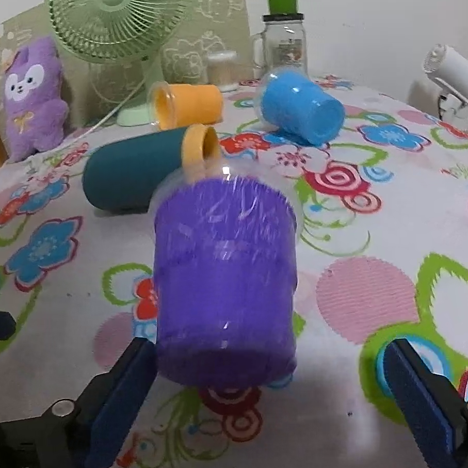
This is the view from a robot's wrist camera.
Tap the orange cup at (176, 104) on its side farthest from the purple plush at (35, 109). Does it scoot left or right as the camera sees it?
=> left
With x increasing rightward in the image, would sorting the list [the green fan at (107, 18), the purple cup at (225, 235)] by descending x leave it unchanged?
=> no
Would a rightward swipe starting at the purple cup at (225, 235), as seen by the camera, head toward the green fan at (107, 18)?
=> no
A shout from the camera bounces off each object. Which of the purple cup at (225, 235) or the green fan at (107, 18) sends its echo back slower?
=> the green fan
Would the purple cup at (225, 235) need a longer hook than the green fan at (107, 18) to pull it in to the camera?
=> no
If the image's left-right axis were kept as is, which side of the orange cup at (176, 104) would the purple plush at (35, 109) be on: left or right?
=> left
